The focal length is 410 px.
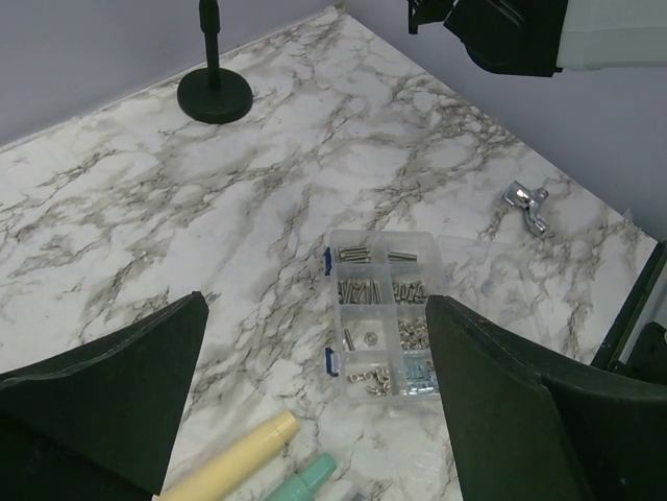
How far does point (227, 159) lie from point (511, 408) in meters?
0.544

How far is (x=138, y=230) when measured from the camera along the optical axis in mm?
487

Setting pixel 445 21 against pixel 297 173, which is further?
pixel 297 173

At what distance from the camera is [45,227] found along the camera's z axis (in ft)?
1.536

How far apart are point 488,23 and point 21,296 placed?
0.502 metres

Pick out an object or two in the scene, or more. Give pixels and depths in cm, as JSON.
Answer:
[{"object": "metal clip", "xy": [526, 204], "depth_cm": 60.9}]

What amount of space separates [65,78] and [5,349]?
34.2 centimetres

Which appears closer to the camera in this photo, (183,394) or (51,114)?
(183,394)

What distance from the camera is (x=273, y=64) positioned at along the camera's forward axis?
68.2 centimetres

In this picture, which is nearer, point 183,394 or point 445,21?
point 183,394

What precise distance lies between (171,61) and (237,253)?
1.125ft

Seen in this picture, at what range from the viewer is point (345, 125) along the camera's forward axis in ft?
2.096

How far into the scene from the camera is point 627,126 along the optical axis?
2.000ft

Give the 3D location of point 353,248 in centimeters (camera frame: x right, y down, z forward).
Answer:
(2.2, -0.8, 52.2)

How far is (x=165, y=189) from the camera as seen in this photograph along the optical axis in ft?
1.715

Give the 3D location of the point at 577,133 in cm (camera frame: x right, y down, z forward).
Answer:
(39.5, -20.0, 66.1)

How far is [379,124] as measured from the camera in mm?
654

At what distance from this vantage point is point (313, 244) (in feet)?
1.713
